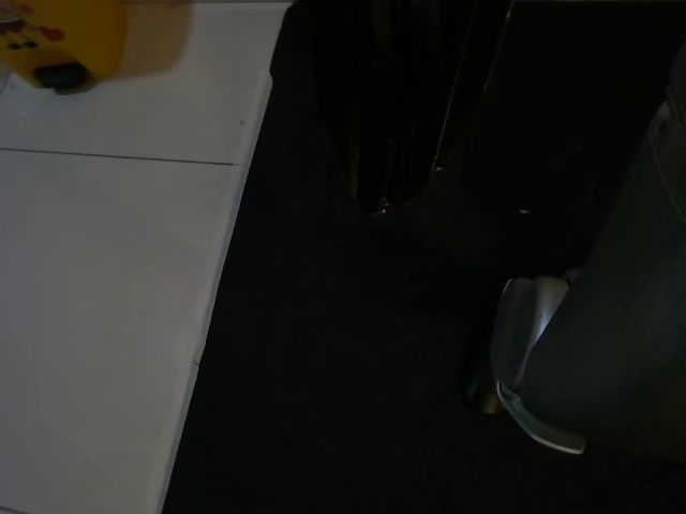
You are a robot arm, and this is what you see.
(1) Between point (184, 460) and point (51, 69), which is at greater depth? Tell me briefly.
Solution: That would be point (51, 69).
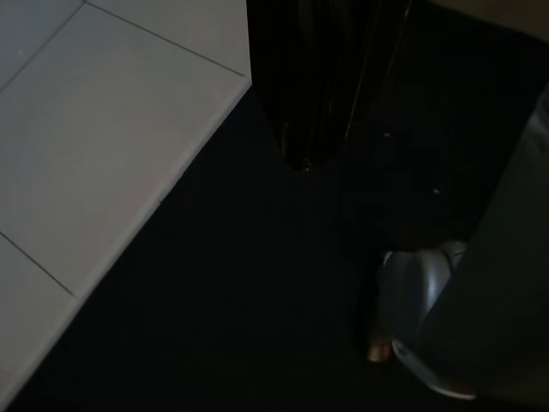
(2) Between point (196, 54) and point (15, 352), which is at greater depth? Tell me briefly.
Solution: That would be point (196, 54).
